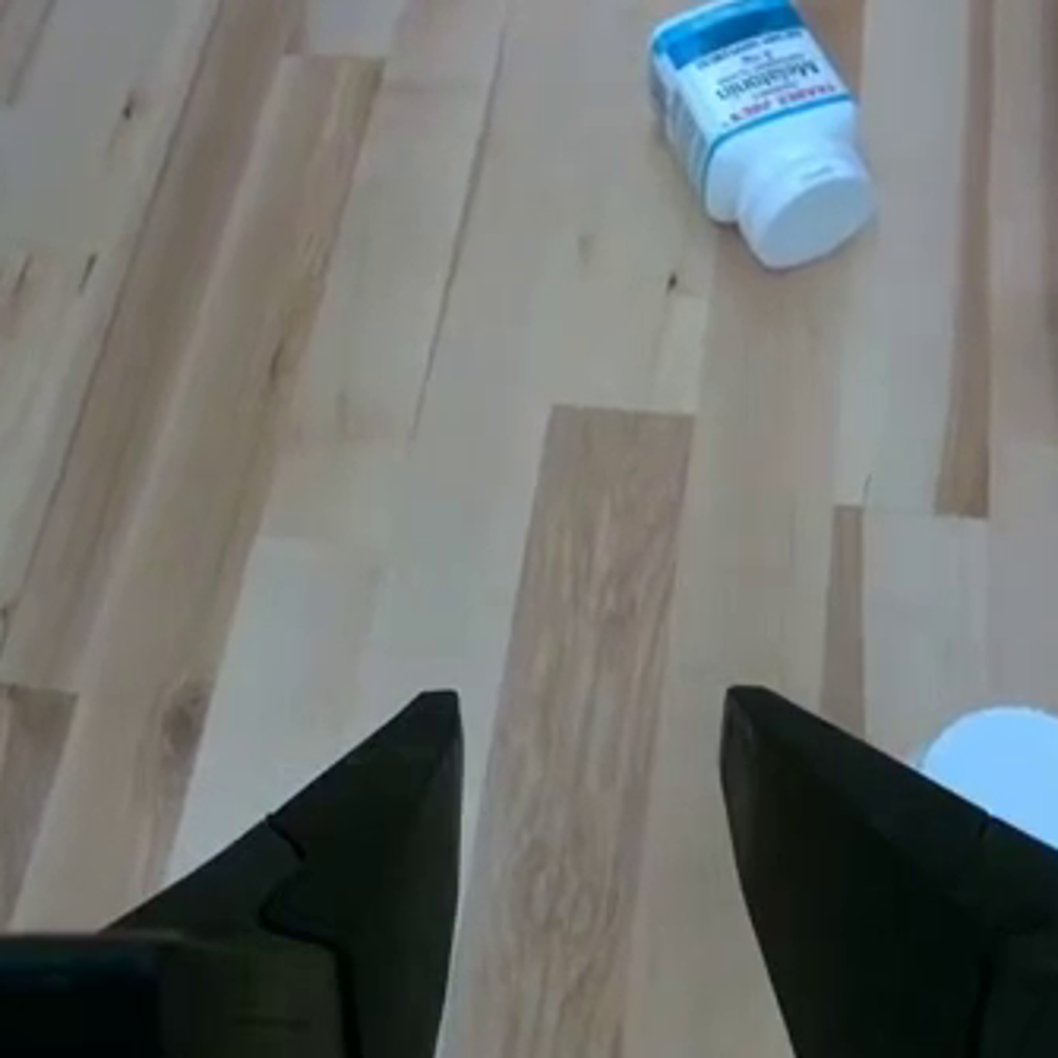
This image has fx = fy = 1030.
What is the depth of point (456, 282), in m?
0.355
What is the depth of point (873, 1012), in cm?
7.2
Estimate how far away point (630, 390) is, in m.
0.330
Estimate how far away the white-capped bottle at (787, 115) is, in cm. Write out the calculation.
Physical size: about 5.2 cm
Edges: (687, 168), (844, 86)
Size in the image = sqrt((844 - 687)^2 + (168 - 86)^2) = 177 px
Depth = focal length * physical size / size in the image = 1030 * 5.2 / 177 = 30.3 cm
